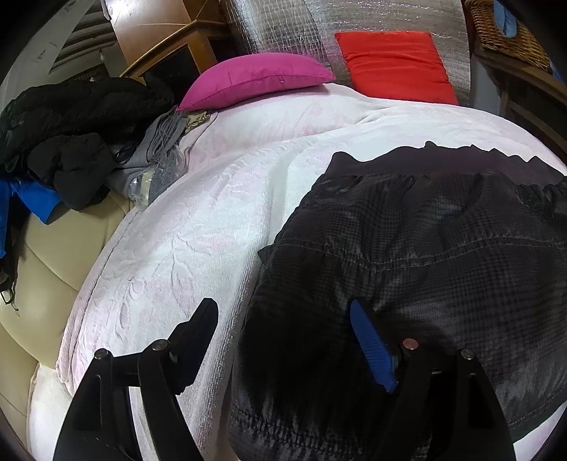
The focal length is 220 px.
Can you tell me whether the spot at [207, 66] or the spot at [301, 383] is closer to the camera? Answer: The spot at [207, 66] and the spot at [301, 383] differ in depth, and the closer of them is the spot at [301, 383].
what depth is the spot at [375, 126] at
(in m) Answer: The distance between the lens and the spot at [375, 126] is 0.379 metres.
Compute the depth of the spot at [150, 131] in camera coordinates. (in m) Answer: From the lens, the spot at [150, 131] is about 0.433 metres away.
